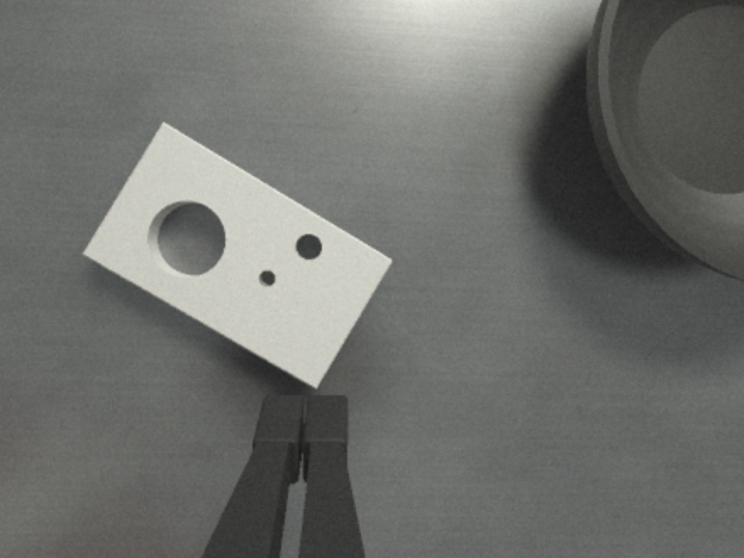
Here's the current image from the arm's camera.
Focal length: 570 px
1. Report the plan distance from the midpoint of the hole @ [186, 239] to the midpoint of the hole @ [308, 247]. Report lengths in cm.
approx. 3 centimetres
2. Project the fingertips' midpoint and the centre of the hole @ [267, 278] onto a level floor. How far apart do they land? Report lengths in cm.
approx. 3 centimetres
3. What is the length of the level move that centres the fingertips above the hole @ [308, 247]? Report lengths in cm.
approx. 4 centimetres
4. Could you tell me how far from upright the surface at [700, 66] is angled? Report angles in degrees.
approx. 90°
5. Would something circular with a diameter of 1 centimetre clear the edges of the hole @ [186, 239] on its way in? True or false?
true
